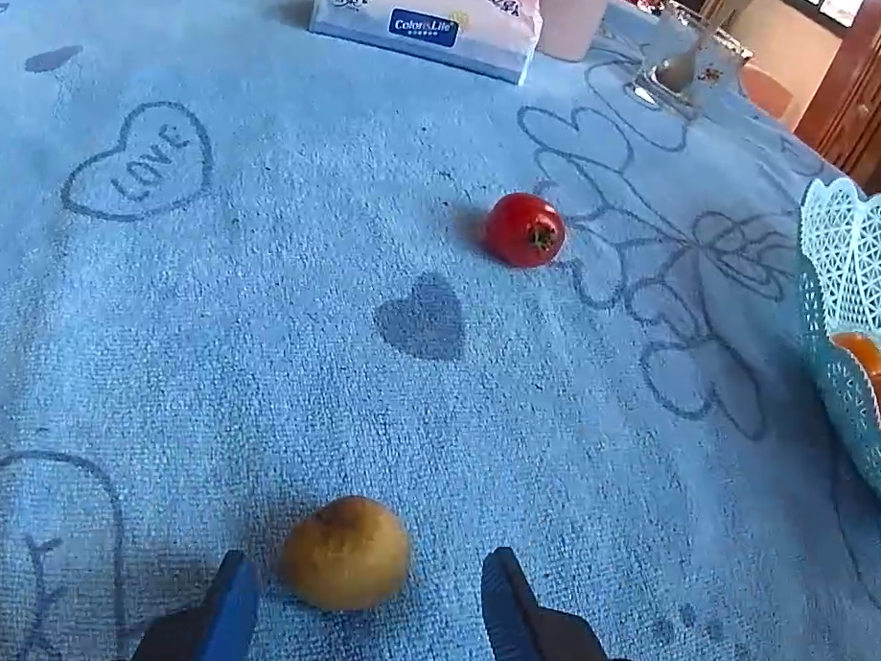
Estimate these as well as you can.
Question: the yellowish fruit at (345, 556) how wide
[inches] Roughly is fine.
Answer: 1 in or so.

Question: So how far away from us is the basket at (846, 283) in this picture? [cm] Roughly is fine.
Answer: Close to 24 cm.

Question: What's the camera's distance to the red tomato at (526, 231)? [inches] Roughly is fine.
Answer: Somewhere near 8 in.

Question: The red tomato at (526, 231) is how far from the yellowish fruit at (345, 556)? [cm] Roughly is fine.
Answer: About 13 cm.

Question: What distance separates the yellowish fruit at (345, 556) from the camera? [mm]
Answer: Its depth is about 121 mm.

